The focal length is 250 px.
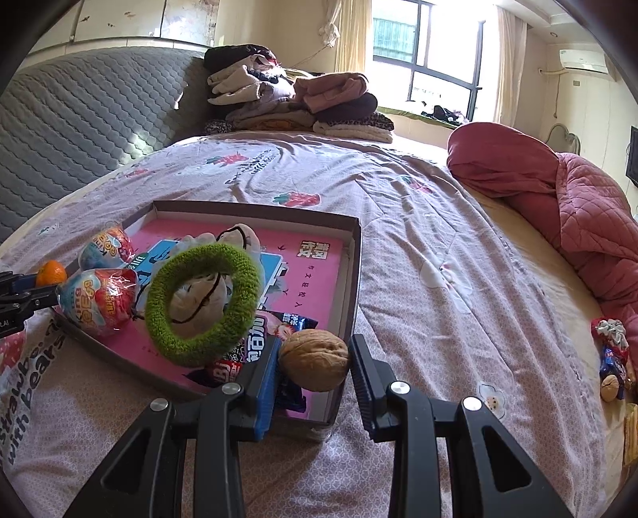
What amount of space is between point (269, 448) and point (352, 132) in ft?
3.829

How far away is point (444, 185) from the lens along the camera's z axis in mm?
479

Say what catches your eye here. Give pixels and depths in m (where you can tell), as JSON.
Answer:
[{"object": "rolled red quilt", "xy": [558, 199]}, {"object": "walnut", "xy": [315, 359], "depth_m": 0.103}, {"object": "green scrunchie", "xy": [203, 307], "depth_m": 0.143}]

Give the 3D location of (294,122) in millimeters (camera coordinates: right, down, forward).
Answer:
(-110, -778, 1038)

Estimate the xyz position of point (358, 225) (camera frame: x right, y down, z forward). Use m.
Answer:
(0.045, -0.057, 0.258)

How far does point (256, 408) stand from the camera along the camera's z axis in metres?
0.070

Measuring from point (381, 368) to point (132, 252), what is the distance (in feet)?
0.899

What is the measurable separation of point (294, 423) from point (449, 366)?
0.122 metres

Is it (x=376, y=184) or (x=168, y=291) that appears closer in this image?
(x=168, y=291)

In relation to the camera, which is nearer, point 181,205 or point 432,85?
point 181,205

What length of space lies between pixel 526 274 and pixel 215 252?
38.6cm

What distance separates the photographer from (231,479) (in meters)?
0.042

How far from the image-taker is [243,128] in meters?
1.072

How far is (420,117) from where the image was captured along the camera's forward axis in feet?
6.874

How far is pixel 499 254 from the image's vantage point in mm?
270

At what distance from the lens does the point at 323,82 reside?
2.900ft

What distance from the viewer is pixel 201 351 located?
106 millimetres

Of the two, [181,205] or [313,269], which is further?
[181,205]
